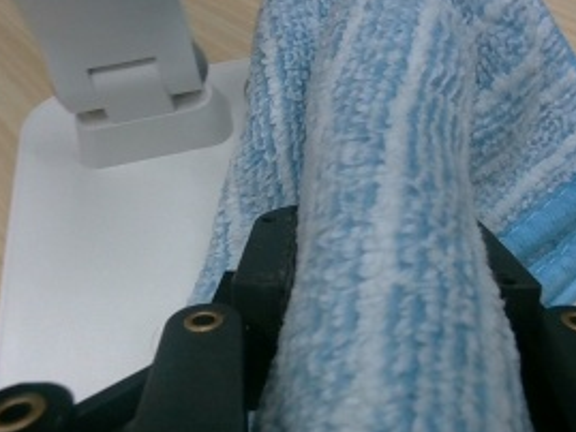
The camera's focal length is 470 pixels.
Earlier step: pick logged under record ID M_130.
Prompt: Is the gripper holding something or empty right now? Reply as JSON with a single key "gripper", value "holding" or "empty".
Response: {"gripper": "holding"}

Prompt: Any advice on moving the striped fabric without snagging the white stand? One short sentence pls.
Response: Lift it straight up and clear of the stand before moving sideways.

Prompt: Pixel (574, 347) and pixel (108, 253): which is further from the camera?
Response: pixel (108, 253)

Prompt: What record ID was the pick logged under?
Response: M_130

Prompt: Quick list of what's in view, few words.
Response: blue-and-white cloth, white stand with hinge, black gripper, wooden surface

